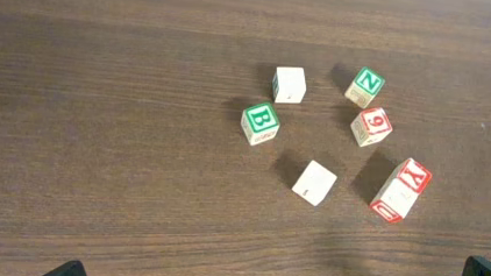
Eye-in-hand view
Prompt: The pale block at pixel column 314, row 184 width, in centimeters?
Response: Approx. 3.1 cm

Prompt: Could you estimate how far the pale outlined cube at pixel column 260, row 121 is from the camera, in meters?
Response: Approx. 0.395 m

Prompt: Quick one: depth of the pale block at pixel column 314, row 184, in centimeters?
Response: Approx. 37.8 cm

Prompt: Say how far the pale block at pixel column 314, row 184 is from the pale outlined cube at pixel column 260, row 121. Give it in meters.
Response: Approx. 0.086 m

